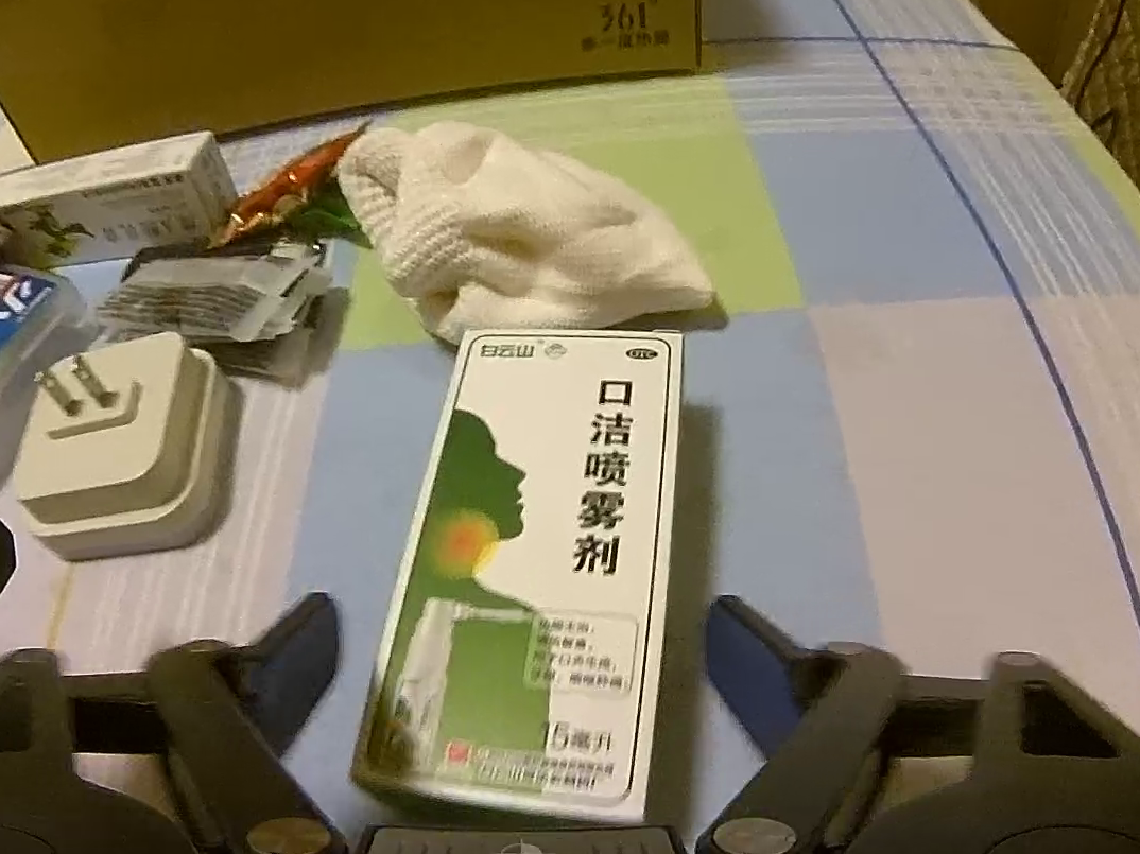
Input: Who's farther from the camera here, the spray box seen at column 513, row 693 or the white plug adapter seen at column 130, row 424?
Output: The white plug adapter.
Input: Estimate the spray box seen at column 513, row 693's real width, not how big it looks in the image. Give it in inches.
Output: 2.1 in.
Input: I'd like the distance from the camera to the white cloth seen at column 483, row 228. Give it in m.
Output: 0.211 m.
